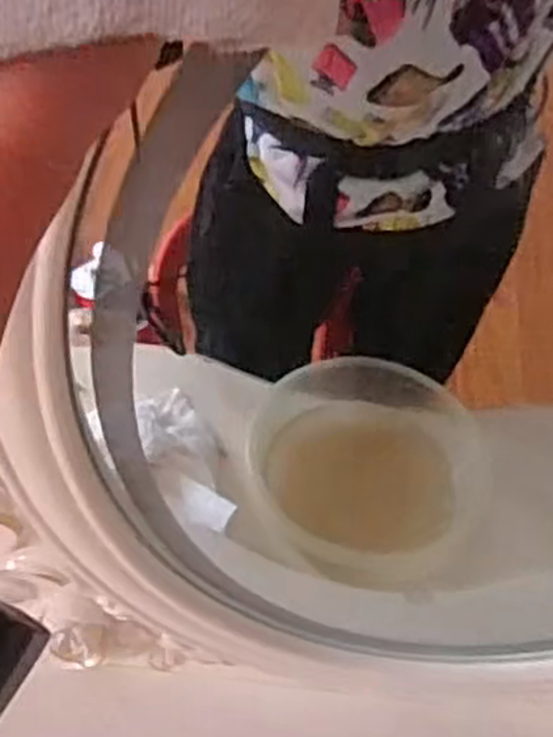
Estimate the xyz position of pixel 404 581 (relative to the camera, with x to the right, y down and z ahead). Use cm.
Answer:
(13.1, 22.1, 86.6)

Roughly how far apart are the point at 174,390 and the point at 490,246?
0.40 metres

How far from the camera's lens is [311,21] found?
25.1 centimetres

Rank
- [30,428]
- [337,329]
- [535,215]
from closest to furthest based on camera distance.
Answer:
[30,428]
[337,329]
[535,215]

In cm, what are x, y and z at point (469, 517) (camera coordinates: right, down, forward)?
(19.8, 15.7, 88.5)

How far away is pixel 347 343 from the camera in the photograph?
109.0cm

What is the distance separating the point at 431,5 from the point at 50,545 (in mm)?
436

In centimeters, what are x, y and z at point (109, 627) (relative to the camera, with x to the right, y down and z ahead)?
(-12.6, 19.4, 61.6)

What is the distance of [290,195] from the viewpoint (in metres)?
0.87

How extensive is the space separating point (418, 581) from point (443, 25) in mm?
490

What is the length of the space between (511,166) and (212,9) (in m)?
0.69

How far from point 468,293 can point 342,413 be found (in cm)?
23.9

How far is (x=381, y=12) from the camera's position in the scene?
65.1cm

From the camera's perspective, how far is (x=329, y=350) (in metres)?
1.08

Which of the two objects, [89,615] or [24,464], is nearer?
[24,464]

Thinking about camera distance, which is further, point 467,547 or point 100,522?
point 467,547

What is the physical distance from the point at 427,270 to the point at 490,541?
0.35 meters

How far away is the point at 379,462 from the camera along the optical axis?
3.085ft

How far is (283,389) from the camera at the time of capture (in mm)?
948

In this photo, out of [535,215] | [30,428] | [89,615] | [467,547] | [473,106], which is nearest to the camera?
[30,428]

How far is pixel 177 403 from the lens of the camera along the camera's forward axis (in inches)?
39.00

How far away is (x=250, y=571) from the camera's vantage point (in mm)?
790

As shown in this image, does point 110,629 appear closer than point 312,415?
Yes
